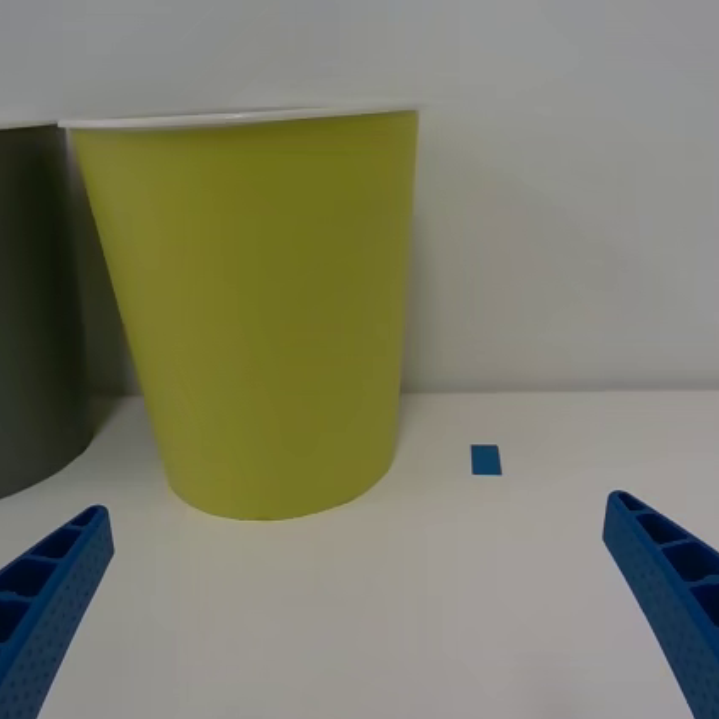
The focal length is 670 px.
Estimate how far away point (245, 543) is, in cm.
37.6
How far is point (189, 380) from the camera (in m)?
0.367
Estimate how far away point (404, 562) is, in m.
0.356
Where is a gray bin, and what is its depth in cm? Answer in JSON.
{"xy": [21, 379], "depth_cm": 41.9}
